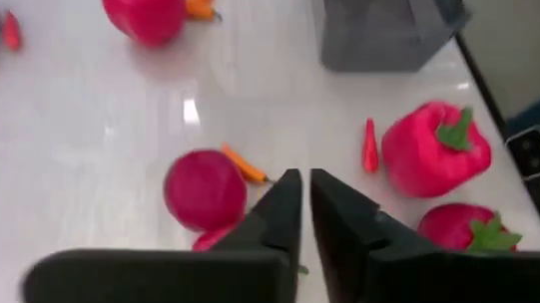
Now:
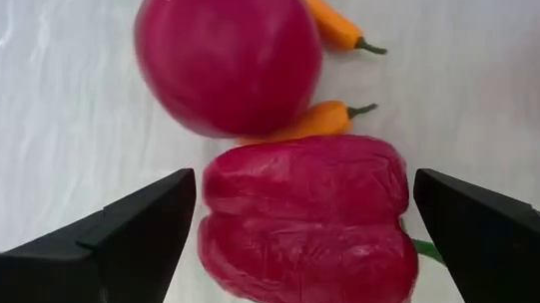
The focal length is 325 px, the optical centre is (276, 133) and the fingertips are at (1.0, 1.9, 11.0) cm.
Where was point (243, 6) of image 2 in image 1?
[210, 174]
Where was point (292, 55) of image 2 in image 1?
[232, 192]
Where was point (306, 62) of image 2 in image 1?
[238, 193]
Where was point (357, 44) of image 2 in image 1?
[264, 179]
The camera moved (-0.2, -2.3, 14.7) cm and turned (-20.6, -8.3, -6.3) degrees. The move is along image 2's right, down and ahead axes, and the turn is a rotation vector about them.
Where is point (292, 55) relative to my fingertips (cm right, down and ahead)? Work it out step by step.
In image 1: (232, 192)
Lens distortion: small, but the parallax is too slight for a reliable depth
Depth by eye ≈ 9.7 cm
Right of the camera = (x − centre x) × depth / focal length = (292 − 276) × 9.7 / 325 = 0.5 cm
Down from the camera = (y − centre y) × depth / focal length = (55 − 133) × 9.7 / 325 = -2.3 cm
Offset = (right, down, depth) − fingertips = (0.5, -2.3, 9.7) − (1.0, 1.9, 11.0) = (-0.5, -4.2, -1.3) cm
If I closed now, would that point be between the fingertips? no
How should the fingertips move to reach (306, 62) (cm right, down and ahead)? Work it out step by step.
In image 1: (238, 193)
Lens distortion: small
With the camera's turn undone = (238, 193) rotated by (20.6, 8.3, 6.3) degrees = (286, 73)
Disparity in x = 286 − 306 = -20 px
Pixels from centre = 286 − 276 = 10 px
Depth = (focal length × move right − pixels from centre × move ahead) / disparity = (325 × (-0.2) − 10 × 14.7) / (-20) = (-65 − 147) / (-20) = -212 / (-20) = 10.6 cm
Right of the camera = (x − centre x) × depth / focal length = (306 − 276) × 10.6 / 325 = 1.0 cm
Down from the camera = (y − centre y) × depth / focal length = (62 − 133) × 10.6 / 325 = -2.3 cm
Offset = (right, down, depth) − fingertips = (1.0, -2.3, 10.6) − (1.0, 1.9, 11.0) = (0.0, -4.2, -0.4) cm
If I closed now, would that point be between the fingertips? no
